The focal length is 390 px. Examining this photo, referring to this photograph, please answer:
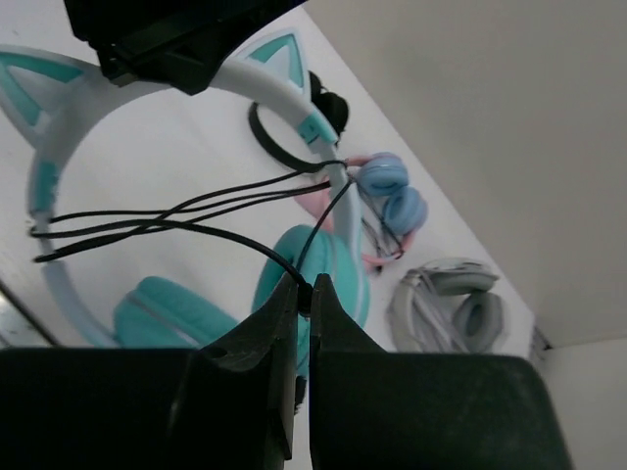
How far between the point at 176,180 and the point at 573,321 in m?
0.85

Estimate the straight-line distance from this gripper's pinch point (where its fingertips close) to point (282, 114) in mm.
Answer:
140

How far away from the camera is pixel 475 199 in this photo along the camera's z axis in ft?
2.63

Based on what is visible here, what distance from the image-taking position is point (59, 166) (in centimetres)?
20.3

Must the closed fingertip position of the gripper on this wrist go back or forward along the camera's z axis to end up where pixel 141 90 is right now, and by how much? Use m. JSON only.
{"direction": "forward", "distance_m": 0.059}

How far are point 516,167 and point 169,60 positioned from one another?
2.284ft

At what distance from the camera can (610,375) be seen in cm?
73.3

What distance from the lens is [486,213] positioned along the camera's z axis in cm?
80.6

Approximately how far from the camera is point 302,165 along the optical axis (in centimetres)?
56.9

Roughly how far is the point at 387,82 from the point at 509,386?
0.81 meters

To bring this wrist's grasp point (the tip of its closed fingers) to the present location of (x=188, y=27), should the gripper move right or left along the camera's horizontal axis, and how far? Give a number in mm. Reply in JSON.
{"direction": "left", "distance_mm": 45}

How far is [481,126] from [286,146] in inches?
15.07

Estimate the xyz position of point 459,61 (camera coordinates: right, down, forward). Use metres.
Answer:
(0.246, -0.305, 0.680)

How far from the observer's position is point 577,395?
0.74 meters

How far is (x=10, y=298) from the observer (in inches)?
12.82

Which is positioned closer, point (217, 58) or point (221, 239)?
point (217, 58)

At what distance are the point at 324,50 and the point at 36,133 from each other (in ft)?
2.21

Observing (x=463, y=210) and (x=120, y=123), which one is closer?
(x=120, y=123)

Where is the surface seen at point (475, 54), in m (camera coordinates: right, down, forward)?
(0.266, -0.309, 0.661)

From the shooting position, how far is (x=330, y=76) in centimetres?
74.3

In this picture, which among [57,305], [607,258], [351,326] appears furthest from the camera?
[607,258]

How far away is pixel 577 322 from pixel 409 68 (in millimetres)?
645

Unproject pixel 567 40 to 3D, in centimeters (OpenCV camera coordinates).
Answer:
(37.8, -29.5, 58.5)

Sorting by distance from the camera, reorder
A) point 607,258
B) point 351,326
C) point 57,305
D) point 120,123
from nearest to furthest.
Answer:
point 351,326 < point 57,305 < point 120,123 < point 607,258

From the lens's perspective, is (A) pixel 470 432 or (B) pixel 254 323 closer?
(A) pixel 470 432

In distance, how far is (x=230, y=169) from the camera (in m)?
0.51

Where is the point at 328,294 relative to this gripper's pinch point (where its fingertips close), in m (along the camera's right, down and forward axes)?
(0.008, 0.000, -0.033)
